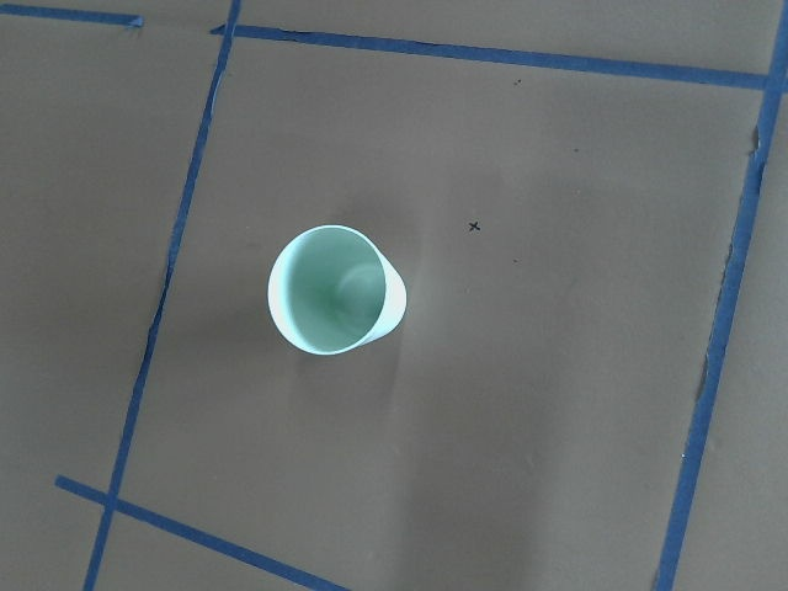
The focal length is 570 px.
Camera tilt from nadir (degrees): 16
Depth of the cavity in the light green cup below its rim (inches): 3.2
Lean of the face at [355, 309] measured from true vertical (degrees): 86
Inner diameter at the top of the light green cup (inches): 2.8
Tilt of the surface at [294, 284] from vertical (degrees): 2
